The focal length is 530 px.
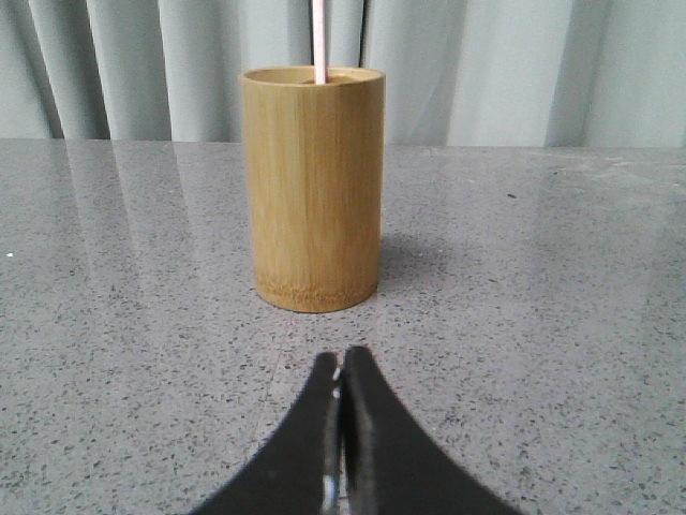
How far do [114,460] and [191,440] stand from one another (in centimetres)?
3.0

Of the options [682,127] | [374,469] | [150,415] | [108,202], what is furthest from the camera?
[682,127]

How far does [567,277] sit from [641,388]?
110 millimetres

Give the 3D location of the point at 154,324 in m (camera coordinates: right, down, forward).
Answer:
(-0.104, 0.045, 0.299)

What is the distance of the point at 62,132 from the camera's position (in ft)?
2.370

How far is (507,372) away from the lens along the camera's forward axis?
0.259m

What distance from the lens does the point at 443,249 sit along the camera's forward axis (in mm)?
388

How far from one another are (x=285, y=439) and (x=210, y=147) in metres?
0.619

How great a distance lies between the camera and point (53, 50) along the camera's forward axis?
0.665m

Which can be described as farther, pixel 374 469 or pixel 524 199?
pixel 524 199

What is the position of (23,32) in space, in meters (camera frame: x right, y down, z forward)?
(-0.400, -0.268, 0.671)

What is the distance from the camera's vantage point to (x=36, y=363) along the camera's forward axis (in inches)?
10.54

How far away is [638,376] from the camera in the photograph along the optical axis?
257mm

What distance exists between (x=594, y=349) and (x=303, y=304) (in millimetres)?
157

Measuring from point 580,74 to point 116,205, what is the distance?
0.548 meters

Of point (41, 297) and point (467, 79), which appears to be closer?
point (41, 297)

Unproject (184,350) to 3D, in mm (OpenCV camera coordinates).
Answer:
(-81, 55, 276)

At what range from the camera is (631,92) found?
65.5 centimetres

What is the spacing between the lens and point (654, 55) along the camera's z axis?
2.062 feet

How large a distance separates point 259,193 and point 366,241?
6.6 centimetres

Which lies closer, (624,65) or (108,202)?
(108,202)

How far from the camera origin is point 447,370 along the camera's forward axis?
26.0cm

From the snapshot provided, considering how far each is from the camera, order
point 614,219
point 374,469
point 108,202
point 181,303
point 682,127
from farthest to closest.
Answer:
1. point 682,127
2. point 108,202
3. point 614,219
4. point 181,303
5. point 374,469
